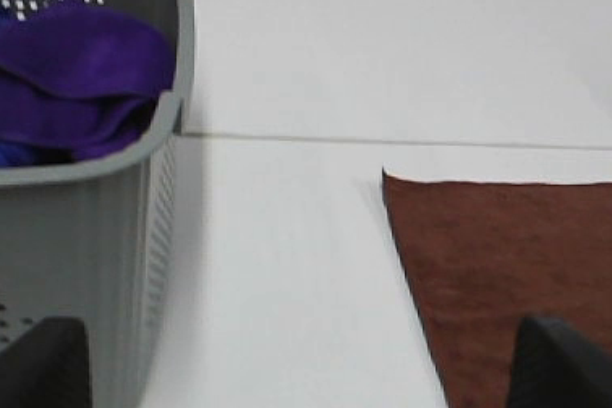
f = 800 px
Moving straight along its axis, the tool tip reaches the level of the purple cloth at (72, 78) after 41.7 cm.
Laterally, the purple cloth at (72, 78) lies away from the gripper tips by 14.6 cm to the left.
